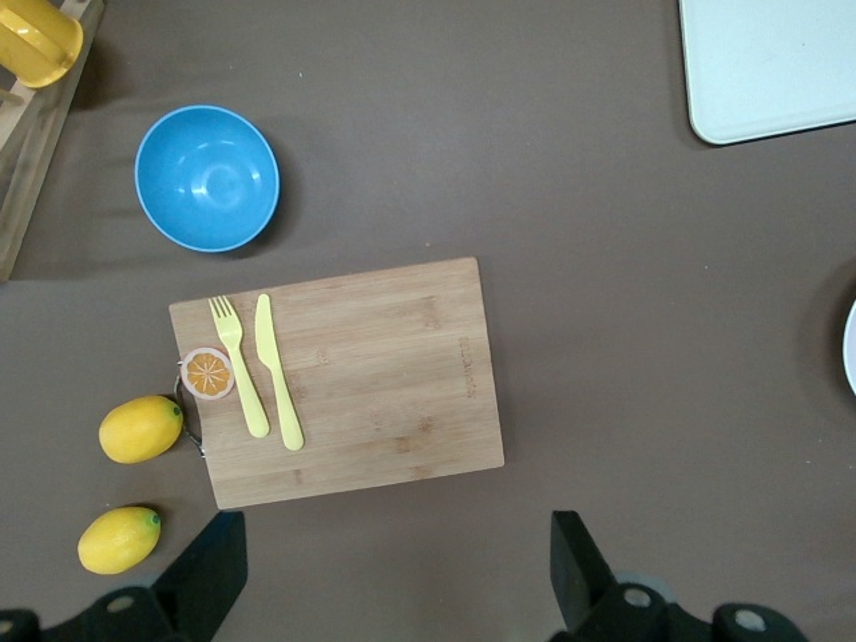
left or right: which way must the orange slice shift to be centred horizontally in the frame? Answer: right
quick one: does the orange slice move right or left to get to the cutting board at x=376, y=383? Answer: right
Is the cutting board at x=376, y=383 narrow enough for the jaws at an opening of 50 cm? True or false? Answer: true
